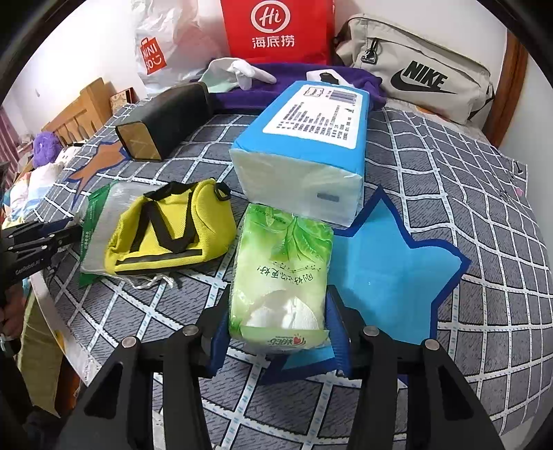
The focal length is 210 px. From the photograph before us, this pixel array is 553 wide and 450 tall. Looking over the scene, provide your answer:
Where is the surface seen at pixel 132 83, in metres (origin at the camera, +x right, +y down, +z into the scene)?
(-0.613, -0.626, 0.544)

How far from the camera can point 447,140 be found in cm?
23.9

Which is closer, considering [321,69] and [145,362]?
[145,362]

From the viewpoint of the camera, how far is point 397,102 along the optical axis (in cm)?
31.0

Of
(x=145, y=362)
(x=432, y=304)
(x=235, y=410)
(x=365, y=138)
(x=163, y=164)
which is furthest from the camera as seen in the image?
(x=163, y=164)

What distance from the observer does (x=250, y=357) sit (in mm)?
110

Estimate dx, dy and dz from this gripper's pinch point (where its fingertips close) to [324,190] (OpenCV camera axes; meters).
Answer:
(0.027, -0.065, 0.004)

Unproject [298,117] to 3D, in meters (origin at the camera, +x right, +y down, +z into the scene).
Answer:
(0.013, -0.090, 0.144)

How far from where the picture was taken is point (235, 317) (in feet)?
0.297

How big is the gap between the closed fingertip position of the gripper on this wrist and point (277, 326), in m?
0.039

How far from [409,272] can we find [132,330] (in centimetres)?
20.3

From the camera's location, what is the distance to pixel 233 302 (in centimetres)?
9.4

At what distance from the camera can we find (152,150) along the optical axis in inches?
8.28

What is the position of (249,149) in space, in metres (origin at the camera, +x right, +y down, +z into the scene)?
(-0.020, -0.055, 0.128)

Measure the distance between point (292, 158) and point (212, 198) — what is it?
0.062m

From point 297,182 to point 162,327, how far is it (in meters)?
0.135

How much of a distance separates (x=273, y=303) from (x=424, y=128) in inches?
13.48

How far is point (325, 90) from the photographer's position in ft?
0.577

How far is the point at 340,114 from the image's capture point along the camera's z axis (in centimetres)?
14.6

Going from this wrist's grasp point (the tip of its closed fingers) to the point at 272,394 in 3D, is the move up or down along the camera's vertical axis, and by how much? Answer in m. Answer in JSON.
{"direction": "down", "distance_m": 0.053}

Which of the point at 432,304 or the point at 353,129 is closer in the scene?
the point at 432,304

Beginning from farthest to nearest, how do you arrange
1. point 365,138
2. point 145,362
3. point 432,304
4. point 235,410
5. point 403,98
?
point 403,98 → point 365,138 → point 432,304 → point 235,410 → point 145,362

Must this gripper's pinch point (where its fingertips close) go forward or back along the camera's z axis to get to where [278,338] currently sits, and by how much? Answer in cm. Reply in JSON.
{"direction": "back", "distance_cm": 4.1}

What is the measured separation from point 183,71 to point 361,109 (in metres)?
0.453

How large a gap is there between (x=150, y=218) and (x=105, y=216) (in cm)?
8.6

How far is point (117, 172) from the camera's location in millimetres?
225
